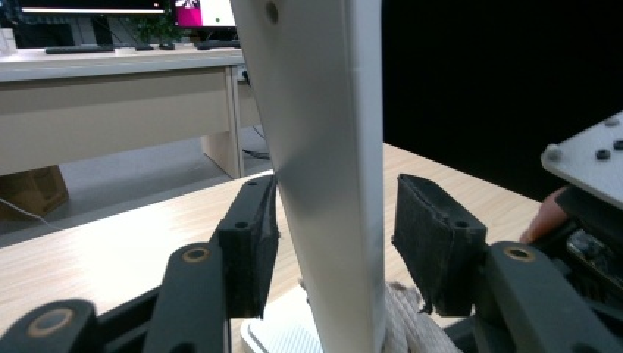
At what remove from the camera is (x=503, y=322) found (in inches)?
2.60

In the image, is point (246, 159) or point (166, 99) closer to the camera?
point (166, 99)

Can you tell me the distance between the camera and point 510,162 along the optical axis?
3.797 feet

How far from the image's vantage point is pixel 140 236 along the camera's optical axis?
425 millimetres

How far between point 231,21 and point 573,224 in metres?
2.042

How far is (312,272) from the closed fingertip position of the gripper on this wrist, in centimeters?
3.7

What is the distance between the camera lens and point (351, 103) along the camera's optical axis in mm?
66

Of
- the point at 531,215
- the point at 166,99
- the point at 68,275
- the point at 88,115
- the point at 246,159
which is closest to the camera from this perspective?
the point at 68,275

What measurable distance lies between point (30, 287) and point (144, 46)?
1571mm

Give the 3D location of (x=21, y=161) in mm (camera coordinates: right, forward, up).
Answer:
(-1174, 1281, 64)

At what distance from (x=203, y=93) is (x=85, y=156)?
23.55 inches

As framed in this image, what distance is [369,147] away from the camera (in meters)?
0.073

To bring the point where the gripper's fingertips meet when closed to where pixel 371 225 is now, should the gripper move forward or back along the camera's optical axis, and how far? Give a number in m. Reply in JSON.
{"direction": "back", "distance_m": 0.031}

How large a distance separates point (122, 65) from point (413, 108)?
1249 mm

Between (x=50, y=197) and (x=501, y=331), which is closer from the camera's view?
(x=501, y=331)

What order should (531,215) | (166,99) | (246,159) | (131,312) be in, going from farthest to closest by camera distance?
1. (246,159)
2. (166,99)
3. (531,215)
4. (131,312)

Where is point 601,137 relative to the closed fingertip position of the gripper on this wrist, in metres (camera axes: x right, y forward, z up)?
(0.109, 0.016, 0.023)

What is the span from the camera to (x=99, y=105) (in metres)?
1.353

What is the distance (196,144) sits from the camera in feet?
8.101

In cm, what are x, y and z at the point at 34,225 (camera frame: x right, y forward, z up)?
(-132.3, 151.3, -23.4)

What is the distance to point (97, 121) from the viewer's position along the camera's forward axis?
1.377 m

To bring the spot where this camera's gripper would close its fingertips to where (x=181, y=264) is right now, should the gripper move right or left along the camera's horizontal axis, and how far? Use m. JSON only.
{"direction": "left", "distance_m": 0.036}

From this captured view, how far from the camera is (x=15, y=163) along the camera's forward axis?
1275mm

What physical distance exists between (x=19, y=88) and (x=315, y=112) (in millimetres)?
1586

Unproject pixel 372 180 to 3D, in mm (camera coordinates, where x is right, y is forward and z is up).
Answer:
(15, 77, -1)

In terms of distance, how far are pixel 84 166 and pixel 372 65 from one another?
8.262 ft

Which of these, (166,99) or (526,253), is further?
(166,99)
